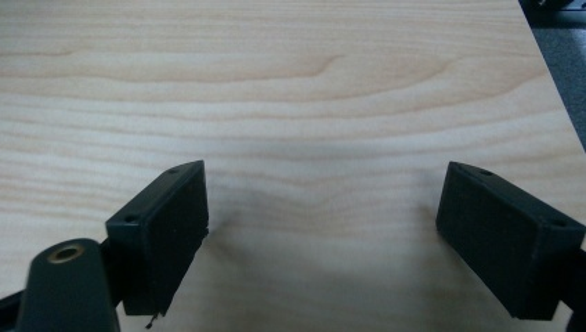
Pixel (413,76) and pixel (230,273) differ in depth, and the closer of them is pixel (230,273).
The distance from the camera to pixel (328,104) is 132 mm.
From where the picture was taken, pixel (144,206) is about 65 mm away.
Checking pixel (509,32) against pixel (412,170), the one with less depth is pixel (412,170).
